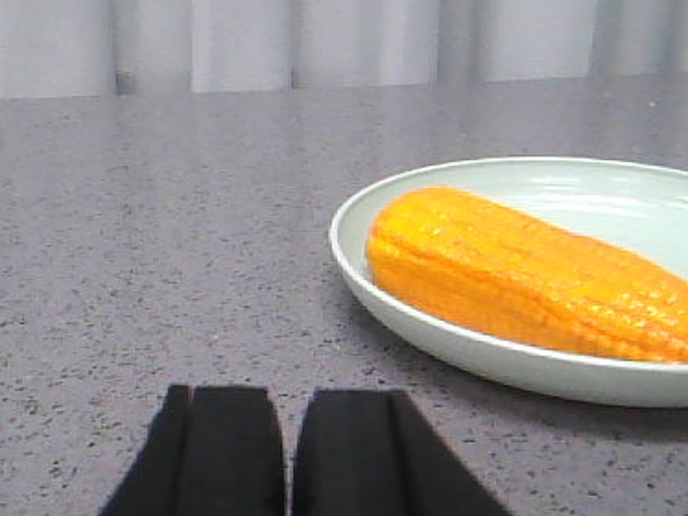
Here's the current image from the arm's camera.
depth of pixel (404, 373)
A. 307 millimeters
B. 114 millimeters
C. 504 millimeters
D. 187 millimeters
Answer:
A.
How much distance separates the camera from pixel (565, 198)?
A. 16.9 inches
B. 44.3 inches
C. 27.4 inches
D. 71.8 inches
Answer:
A.
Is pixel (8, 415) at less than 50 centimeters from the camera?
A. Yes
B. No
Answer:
A.
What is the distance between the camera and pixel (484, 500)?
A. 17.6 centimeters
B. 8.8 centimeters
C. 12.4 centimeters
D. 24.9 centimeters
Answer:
B.
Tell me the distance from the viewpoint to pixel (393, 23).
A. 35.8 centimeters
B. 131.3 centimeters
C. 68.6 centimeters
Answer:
C.
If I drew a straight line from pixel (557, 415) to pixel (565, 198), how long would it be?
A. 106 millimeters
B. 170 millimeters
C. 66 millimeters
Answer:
B.
